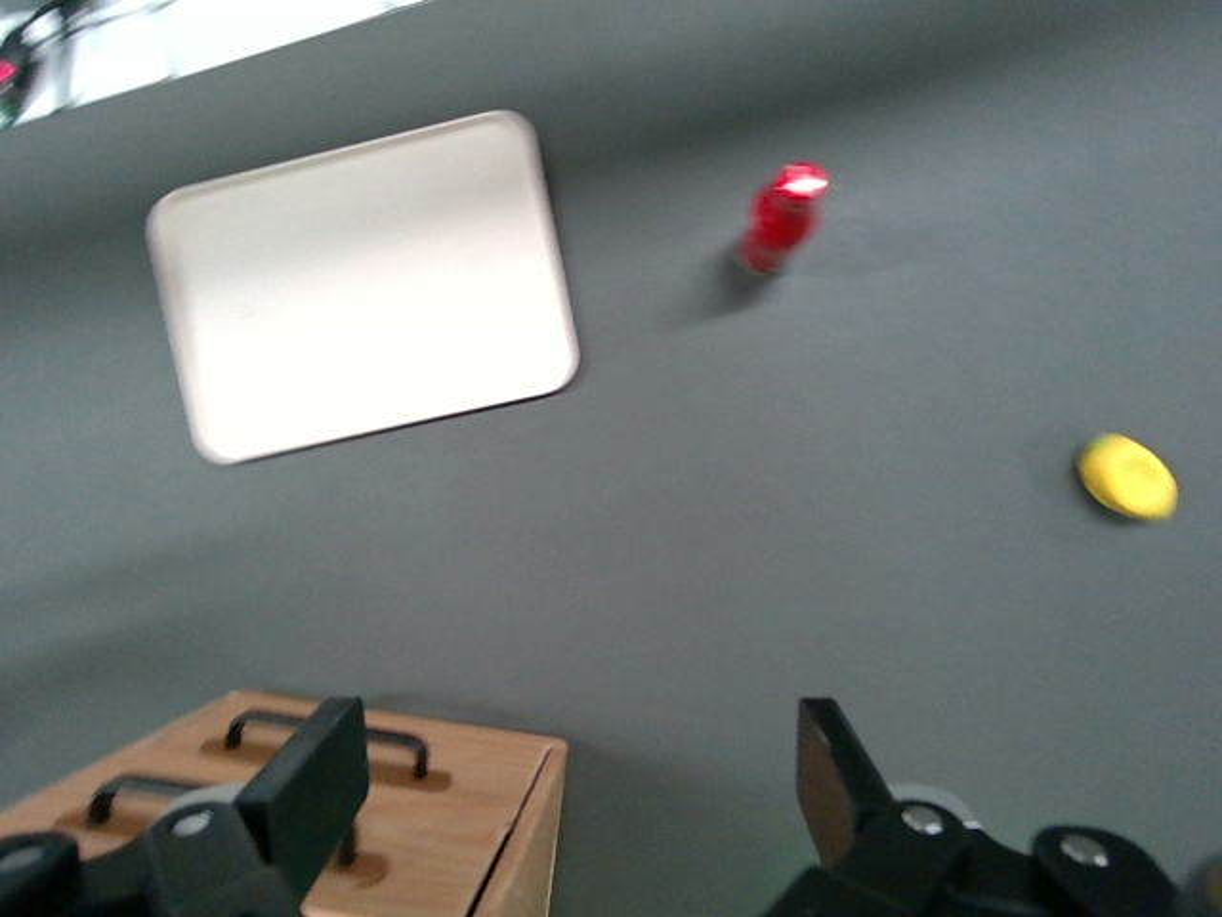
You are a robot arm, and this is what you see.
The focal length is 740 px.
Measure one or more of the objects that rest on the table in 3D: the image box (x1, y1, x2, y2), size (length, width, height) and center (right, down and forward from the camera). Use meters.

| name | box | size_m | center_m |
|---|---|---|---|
| red bottle | [739, 162, 831, 273] | [0.043, 0.041, 0.192] | [0.135, -0.185, 0.594] |

